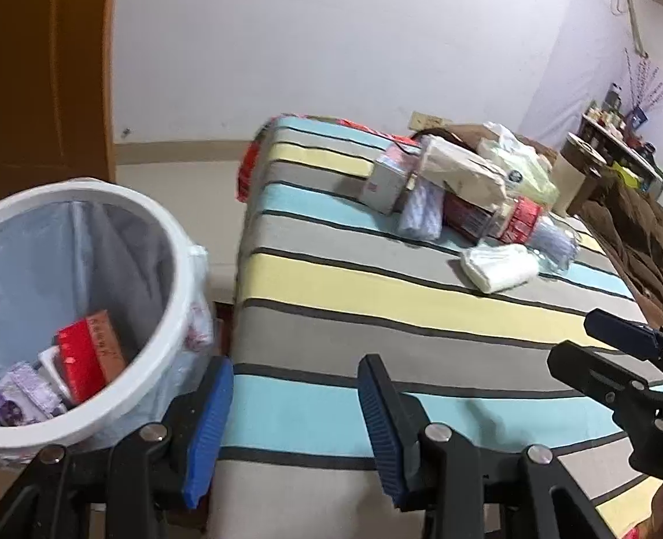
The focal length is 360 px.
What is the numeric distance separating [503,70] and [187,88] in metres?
1.481

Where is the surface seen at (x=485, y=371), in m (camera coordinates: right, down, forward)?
(0.116, 0.075, 0.240)

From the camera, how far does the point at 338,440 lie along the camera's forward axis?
0.176 m

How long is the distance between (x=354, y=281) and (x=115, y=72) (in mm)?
1207

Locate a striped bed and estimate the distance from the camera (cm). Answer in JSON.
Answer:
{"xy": [357, 280], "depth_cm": 27.1}

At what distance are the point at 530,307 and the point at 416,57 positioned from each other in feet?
4.433

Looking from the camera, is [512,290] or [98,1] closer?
[512,290]

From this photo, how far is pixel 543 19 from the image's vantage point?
1.255 m

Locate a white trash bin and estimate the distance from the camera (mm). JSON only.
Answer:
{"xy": [67, 431], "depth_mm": 124}

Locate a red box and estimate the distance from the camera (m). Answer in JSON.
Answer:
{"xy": [91, 355], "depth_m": 0.258}

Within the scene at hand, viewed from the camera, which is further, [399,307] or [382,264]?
[382,264]

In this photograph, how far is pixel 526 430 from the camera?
0.688 feet

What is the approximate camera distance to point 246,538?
12.5 cm

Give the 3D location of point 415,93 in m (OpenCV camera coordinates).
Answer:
(0.391, -0.777, 1.418)

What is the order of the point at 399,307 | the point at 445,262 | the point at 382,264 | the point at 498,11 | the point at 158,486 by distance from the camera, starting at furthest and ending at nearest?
the point at 498,11
the point at 445,262
the point at 382,264
the point at 399,307
the point at 158,486

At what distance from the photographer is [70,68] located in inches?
21.50

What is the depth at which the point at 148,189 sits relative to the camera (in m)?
1.064

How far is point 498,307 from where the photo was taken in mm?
299

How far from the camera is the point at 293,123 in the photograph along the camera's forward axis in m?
0.471

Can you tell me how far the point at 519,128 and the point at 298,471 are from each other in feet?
7.167
